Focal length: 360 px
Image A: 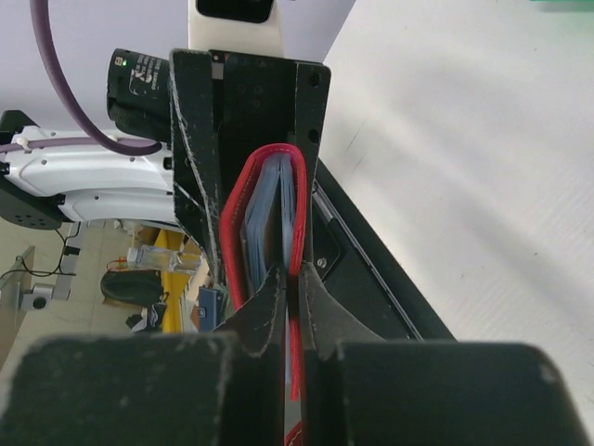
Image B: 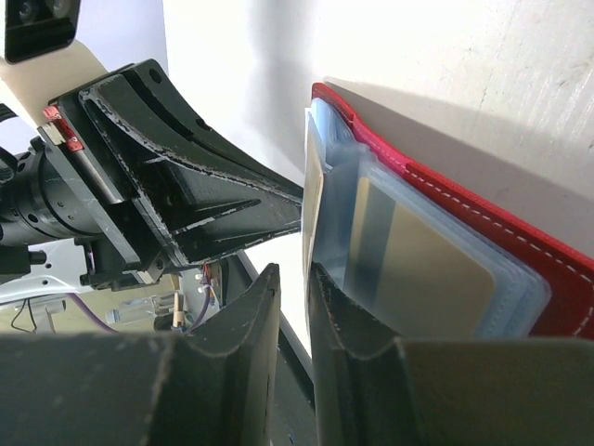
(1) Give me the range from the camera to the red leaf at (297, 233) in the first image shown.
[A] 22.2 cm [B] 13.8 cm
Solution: B
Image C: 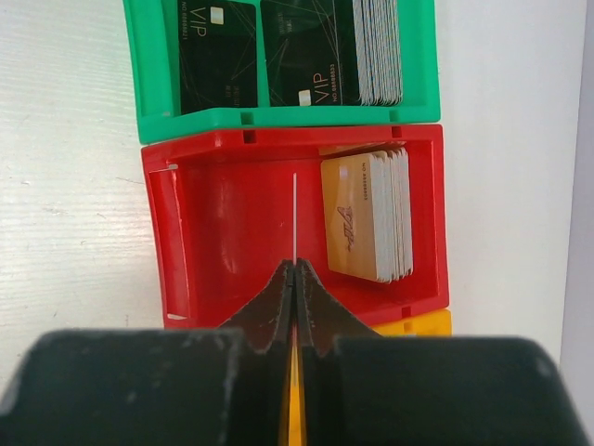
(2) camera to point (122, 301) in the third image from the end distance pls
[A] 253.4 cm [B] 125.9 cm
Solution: A
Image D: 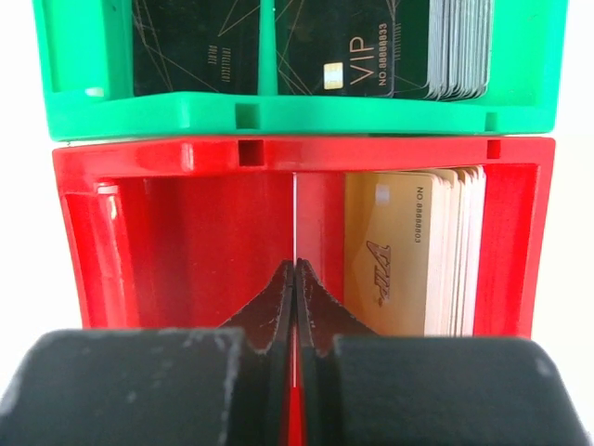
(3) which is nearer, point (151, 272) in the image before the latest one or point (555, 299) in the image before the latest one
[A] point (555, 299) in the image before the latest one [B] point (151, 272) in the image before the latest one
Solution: B
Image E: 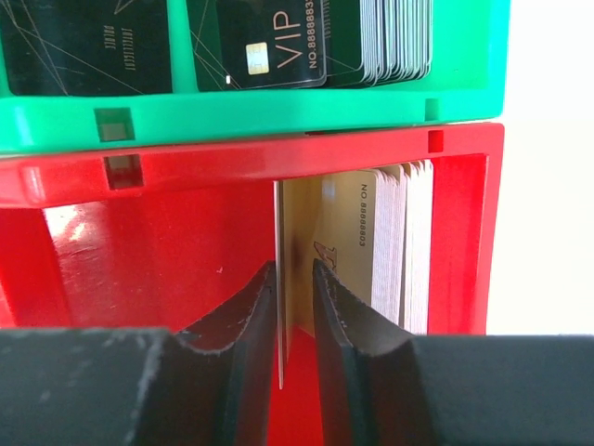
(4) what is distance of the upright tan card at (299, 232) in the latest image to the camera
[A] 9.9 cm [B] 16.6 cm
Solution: B
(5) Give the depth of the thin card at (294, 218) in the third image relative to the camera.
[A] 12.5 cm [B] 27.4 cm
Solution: B
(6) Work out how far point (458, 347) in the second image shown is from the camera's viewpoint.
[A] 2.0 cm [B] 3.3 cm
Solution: B
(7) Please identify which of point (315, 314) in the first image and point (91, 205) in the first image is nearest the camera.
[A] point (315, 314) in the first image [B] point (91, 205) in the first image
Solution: A
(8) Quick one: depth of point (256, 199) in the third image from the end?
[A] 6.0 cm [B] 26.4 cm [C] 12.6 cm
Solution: B
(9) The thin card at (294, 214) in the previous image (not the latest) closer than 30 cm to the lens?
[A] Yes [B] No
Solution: A
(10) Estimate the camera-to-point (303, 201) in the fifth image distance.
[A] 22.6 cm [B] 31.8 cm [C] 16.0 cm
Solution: C
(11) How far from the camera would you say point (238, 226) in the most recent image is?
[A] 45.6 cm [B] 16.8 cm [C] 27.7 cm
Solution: B
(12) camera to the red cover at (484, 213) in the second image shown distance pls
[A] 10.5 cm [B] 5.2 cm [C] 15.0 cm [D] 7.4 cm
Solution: A
